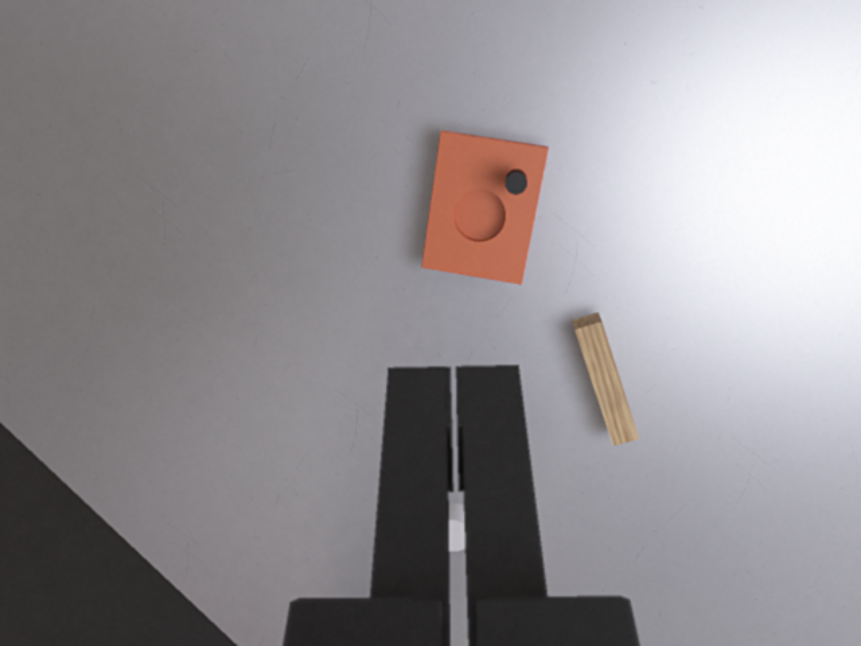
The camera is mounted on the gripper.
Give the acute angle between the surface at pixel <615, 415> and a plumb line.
~90 degrees
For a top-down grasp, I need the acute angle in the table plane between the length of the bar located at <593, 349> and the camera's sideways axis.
~69 degrees
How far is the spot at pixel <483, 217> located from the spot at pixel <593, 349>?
~12 centimeters
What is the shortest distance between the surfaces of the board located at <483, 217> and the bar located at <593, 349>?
~5 centimeters
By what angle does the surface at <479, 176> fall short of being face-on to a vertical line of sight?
~0 degrees
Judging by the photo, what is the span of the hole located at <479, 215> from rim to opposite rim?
~3 centimeters
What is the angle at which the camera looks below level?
~70 degrees
